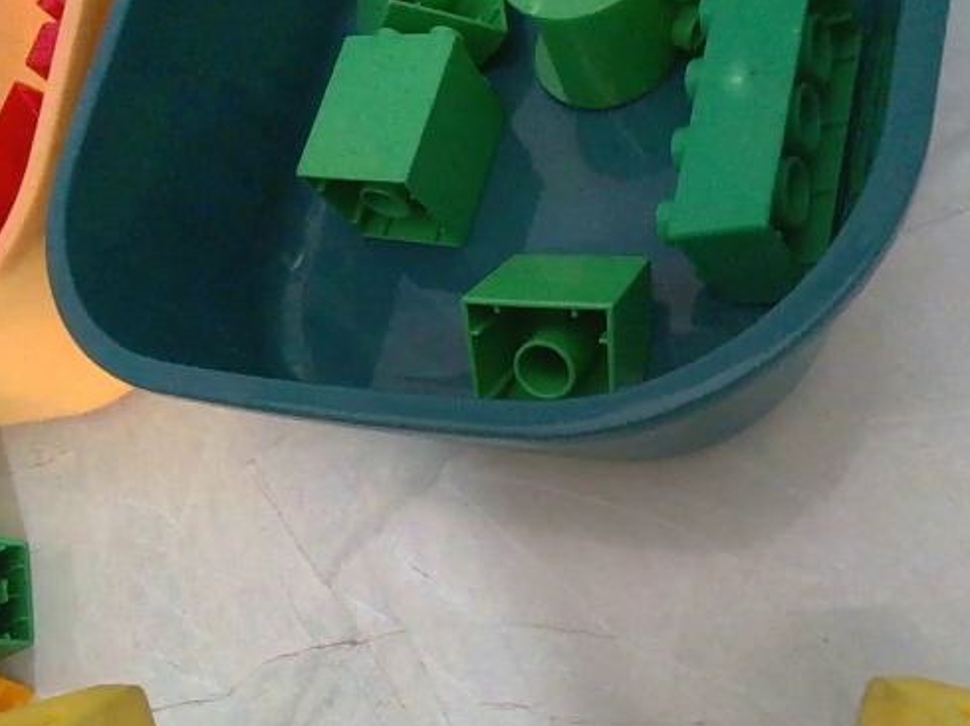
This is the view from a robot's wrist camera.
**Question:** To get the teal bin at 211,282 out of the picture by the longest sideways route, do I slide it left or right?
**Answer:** right

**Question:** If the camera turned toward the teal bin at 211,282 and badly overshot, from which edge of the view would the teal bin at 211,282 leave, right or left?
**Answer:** right

